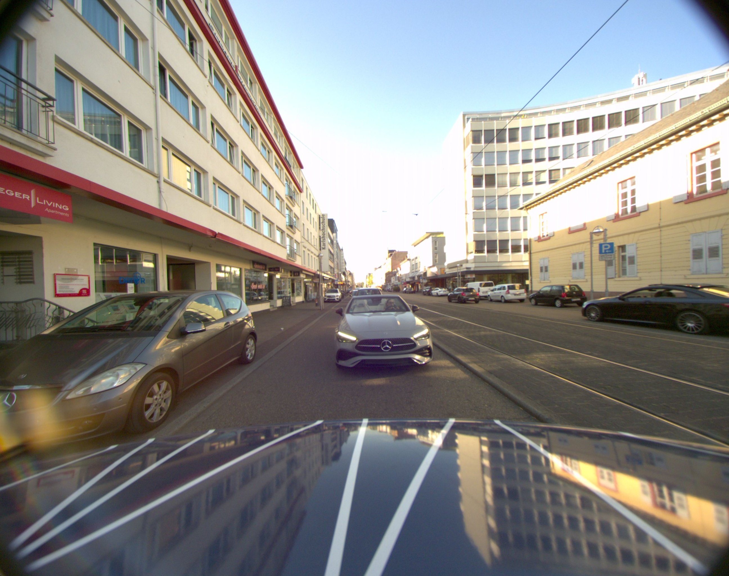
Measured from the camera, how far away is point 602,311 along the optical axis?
967cm

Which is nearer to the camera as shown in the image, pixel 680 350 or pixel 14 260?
pixel 14 260

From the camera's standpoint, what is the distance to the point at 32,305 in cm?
520

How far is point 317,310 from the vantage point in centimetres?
2030

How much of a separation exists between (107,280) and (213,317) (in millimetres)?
7012

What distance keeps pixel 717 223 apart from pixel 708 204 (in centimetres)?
103

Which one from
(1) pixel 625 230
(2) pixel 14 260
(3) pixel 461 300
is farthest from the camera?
(3) pixel 461 300

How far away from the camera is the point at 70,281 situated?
225 inches

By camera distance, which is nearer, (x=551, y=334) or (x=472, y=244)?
(x=551, y=334)

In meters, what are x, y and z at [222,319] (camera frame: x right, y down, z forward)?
(-2.60, 0.52, 4.62)

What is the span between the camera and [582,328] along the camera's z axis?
899cm

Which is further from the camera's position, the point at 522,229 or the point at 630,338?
the point at 522,229

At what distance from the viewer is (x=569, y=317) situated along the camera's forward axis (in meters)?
12.3

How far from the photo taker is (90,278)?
614 cm

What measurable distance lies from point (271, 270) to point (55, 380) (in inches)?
644

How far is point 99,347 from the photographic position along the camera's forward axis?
3025 mm

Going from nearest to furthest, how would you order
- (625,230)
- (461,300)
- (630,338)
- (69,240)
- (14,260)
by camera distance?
1. (14,260)
2. (69,240)
3. (630,338)
4. (625,230)
5. (461,300)

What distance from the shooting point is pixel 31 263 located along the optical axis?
17.0 ft

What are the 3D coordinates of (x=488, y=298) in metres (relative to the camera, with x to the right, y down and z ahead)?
(12.06, 0.72, 25.08)

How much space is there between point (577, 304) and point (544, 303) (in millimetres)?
2037

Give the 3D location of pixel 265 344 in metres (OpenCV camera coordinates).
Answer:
(-3.13, 1.69, 8.01)

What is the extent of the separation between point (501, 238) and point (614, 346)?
34818mm

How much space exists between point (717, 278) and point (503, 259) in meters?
25.9
